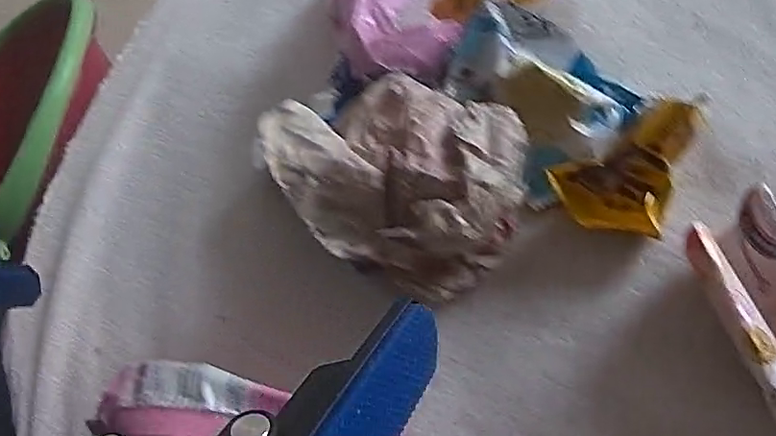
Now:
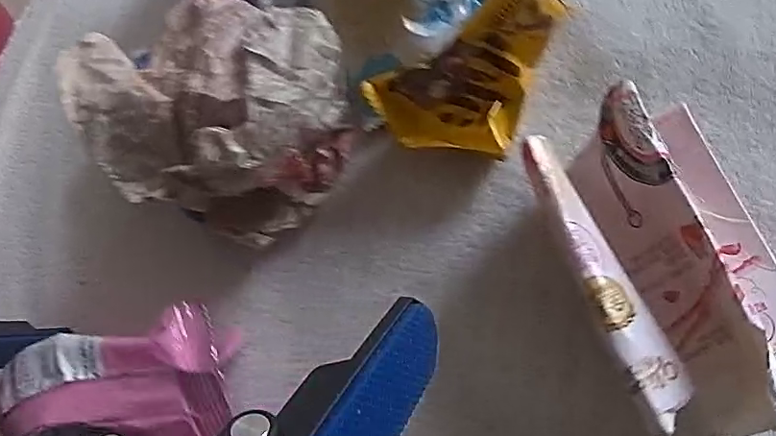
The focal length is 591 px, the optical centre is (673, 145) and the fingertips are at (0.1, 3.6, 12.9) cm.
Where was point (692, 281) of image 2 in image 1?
out of view
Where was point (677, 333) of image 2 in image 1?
out of view
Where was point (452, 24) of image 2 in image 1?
[609, 126]
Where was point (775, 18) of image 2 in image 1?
out of view
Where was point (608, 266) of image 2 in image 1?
[756, 319]
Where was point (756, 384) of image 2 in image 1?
out of view
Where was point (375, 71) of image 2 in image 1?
[550, 162]
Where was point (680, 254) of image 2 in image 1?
out of view
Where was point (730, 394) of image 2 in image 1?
out of view
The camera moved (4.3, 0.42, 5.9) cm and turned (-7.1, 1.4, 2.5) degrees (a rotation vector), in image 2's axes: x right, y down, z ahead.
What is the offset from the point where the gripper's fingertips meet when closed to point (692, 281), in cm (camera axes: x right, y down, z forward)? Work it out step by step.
Same point in image 1: out of view, so can't triangulate
Depth by eye ≈ 15.0 cm
Right of the camera = (x - centre x) · depth / focal length = (692 - 673) · 15.0 / 591 = 0.5 cm
Down from the camera = (y - centre y) · depth / focal length = (281 - 145) · 15.0 / 591 = 3.5 cm
Offset = (right, down, depth) - fingertips = (0.5, 3.5, 15.0) - (0.1, 3.6, 12.9) = (0.4, -0.1, 2.1) cm
Between the fingers? no
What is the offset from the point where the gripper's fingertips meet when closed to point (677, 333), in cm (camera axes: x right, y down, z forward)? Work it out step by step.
Same point in image 1: out of view, so can't triangulate
Depth by eye ≈ 14.7 cm
Right of the camera ≈ 0.1 cm
Down from the camera ≈ 4.9 cm
Offset = (right, down, depth) - fingertips = (0.1, 4.9, 14.7) - (0.1, 3.6, 12.9) = (0.0, 1.3, 1.8) cm
Between the fingers? maybe
